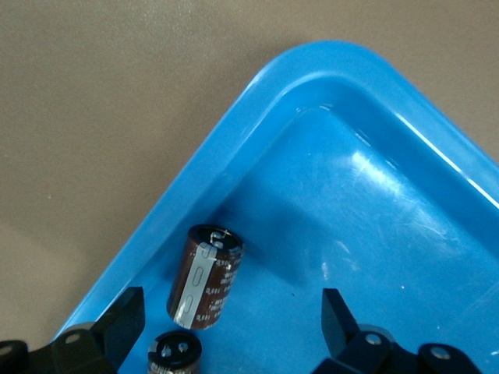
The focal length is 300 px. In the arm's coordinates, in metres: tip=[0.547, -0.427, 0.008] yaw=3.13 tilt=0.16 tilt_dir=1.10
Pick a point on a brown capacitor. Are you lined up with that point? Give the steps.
Brown capacitor: at (205, 276)
Where the gripper would land: (235, 292)
Gap right in the image ≈ -0.009 m
Gap up in the image ≈ 0.027 m
Image right, in the arm's axes = (cos(yaw), sin(yaw)) = (cos(3.13), sin(3.13)) = (-1.000, 0.012)
Image up, in the arm's axes = (-sin(yaw), cos(yaw)) = (-0.012, -1.000)
Move = gap right · image right + gap up · image up = -0.009 · (-1.000, 0.012) + 0.027 · (-0.012, -1.000) = (0.009, -0.027) m
New position = tip + move = (0.547, -0.427) + (0.009, -0.027) = (0.556, -0.454) m
Length of the move = √(0.009² + (-0.027)²) = 0.028 m
Lined up (within 0.02 m)? 0.028 ≥ 0.02, so no
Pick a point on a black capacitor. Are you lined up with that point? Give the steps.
Black capacitor: at (175, 355)
Where the gripper would land: (235, 292)
Gap right in the image ≈ -0.033 m
Gap up in the image ≈ -0.029 m
Image right, in the arm's axes = (cos(yaw), sin(yaw)) = (cos(3.13), sin(3.13)) = (-1.000, 0.012)
Image up, in the arm's axes = (-sin(yaw), cos(yaw)) = (-0.012, -1.000)
Move = gap right · image right + gap up · image up = -0.033 · (-1.000, 0.012) + (-0.029) · (-0.012, -1.000) = (0.033, 0.029) m
New position = tip + move = (0.547, -0.427) + (0.033, 0.029) = (0.580, -0.398) m
Length of the move = √(0.033² + 0.029²) = 0.044 m
Lined up (within 0.02 m)? 0.044 ≥ 0.02, so no
